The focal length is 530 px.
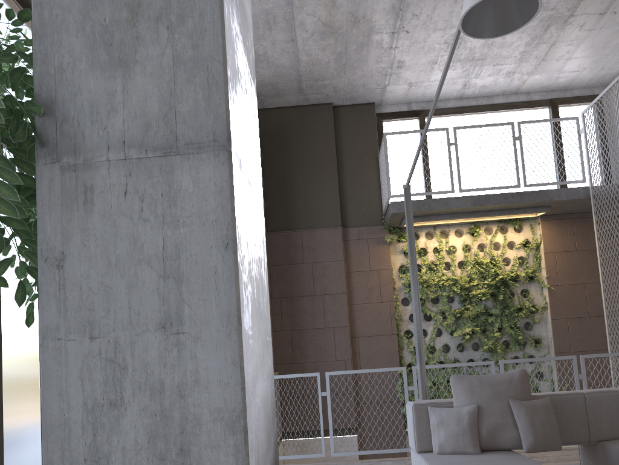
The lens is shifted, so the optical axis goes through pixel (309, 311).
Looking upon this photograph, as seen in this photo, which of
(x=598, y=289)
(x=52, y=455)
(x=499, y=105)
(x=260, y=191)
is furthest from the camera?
(x=499, y=105)

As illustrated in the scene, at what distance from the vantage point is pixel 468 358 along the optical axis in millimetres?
8107

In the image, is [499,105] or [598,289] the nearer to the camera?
[598,289]

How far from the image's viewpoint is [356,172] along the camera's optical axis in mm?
8310

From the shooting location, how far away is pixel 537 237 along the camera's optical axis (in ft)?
26.9

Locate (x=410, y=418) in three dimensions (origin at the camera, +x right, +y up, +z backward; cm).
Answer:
(76, -80, -401)

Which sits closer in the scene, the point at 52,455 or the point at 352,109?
the point at 52,455

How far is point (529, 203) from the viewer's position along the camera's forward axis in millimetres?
7295

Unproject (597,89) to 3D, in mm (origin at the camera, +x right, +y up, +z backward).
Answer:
(4549, 3519, -8371)

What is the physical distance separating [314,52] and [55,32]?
648 cm

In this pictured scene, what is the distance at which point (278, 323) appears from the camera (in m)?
8.03

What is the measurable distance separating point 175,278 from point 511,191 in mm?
8244

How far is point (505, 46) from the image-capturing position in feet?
23.2

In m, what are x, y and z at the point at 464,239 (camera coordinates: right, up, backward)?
(2.42, 1.14, -8.27)

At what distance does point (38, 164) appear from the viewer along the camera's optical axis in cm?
108

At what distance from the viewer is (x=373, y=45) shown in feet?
22.4

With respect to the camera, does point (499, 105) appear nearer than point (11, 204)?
No

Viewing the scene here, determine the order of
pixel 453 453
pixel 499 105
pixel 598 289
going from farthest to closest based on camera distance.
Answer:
1. pixel 499 105
2. pixel 598 289
3. pixel 453 453

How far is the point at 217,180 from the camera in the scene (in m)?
1.06

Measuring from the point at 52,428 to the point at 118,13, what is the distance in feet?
2.81

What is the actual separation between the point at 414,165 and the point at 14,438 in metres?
3.91

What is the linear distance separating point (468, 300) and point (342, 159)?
2.94 m

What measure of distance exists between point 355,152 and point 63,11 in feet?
24.8
